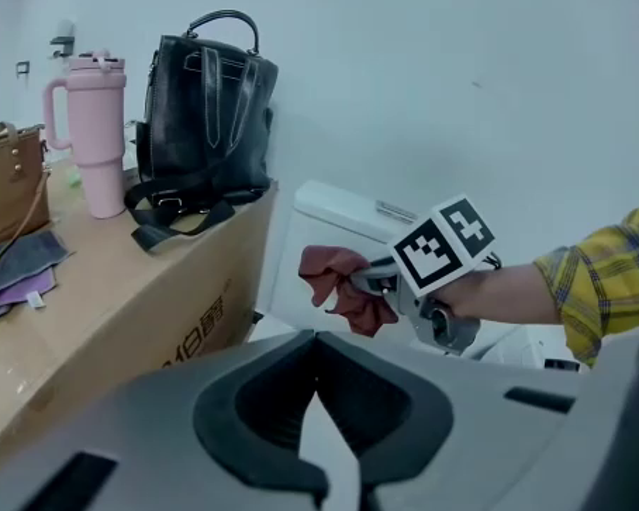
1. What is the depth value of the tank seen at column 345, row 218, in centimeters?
33.9 cm
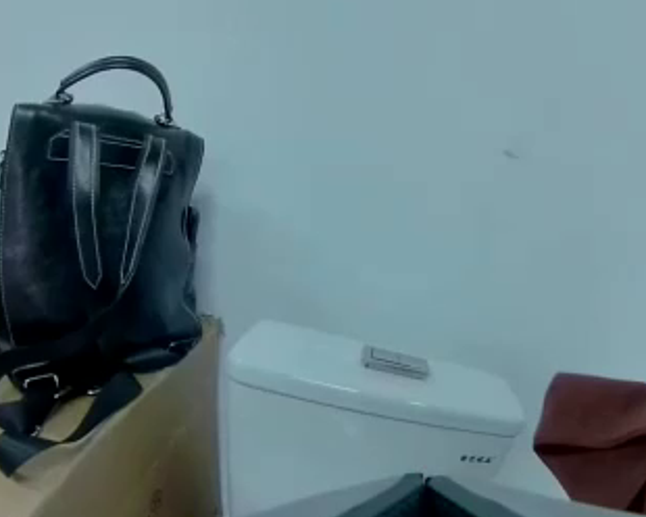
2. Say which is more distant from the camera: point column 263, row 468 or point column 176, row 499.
point column 176, row 499
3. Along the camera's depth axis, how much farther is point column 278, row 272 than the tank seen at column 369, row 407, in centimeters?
22.8 cm
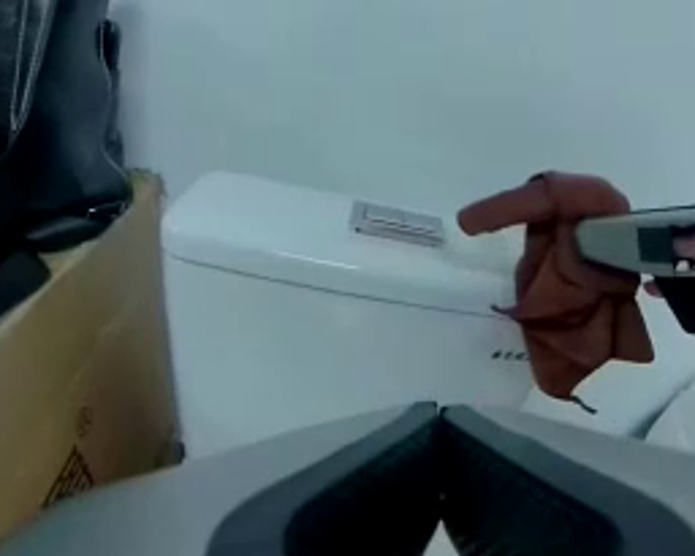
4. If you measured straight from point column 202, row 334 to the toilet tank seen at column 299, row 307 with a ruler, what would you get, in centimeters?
9.7 cm
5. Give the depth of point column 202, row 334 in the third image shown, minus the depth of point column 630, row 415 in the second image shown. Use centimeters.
25.6 cm
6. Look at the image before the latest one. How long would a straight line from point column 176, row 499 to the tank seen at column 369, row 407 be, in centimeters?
38.7 cm
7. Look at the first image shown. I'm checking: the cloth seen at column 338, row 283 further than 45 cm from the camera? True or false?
false
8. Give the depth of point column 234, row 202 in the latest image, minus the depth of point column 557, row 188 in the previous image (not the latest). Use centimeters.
-7.8 cm
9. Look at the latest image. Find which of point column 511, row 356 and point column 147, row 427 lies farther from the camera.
point column 147, row 427
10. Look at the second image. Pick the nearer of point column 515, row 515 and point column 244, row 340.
point column 515, row 515
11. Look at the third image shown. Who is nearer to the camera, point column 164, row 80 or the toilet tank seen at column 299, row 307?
the toilet tank seen at column 299, row 307
